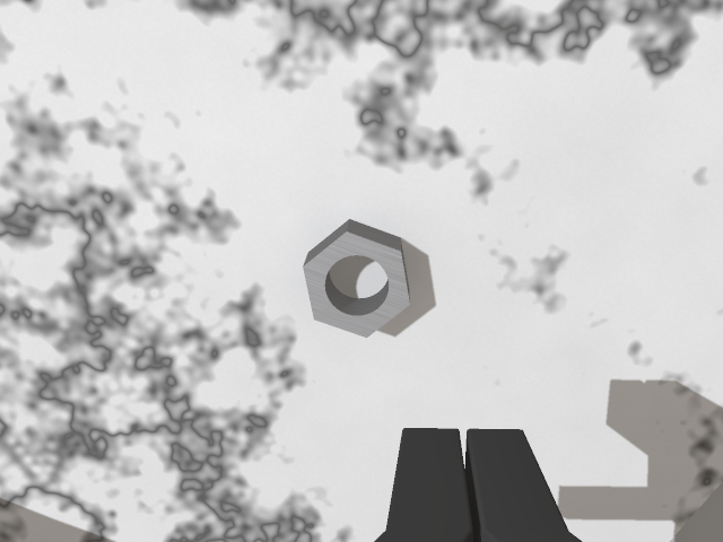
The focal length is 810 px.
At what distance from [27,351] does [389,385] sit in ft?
0.34

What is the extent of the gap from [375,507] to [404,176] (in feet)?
0.34

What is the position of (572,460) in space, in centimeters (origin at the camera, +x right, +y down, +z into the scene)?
(6.3, 5.7, 23.9)

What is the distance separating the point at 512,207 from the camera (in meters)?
0.22

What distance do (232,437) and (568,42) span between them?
145 millimetres

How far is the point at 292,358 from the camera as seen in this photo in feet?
0.76

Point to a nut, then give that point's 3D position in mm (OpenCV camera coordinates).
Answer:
(347, 306), at (-4, 10, 219)

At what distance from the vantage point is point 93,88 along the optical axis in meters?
0.21

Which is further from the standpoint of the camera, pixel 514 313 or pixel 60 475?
pixel 60 475

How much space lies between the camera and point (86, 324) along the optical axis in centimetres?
23.2

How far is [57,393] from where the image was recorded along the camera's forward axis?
239 millimetres

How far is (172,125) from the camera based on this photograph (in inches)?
8.43

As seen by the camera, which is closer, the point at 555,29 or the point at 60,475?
the point at 555,29

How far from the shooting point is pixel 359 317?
21.4cm

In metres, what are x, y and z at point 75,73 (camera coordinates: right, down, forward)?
(-0.073, -0.050, 0.211)

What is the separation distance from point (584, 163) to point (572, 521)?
0.11m

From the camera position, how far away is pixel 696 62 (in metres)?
0.20
